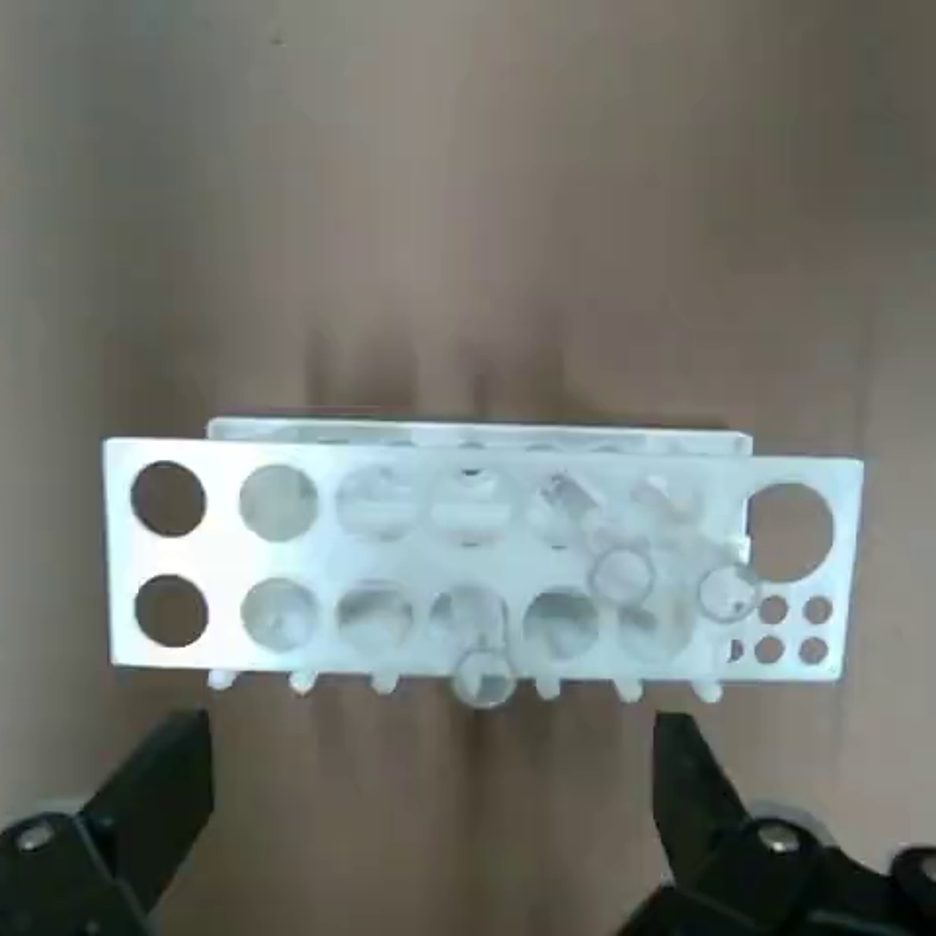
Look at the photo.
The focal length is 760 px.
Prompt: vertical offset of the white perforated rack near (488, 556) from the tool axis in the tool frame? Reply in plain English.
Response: Seen from the wrist camera, the white perforated rack near (488, 556) sits off the gripper axis vertically, at 19 mm up.

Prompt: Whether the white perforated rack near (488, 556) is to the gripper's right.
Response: Yep.

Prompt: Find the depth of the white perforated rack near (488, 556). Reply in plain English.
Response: The depth of the white perforated rack near (488, 556) is 223 mm.

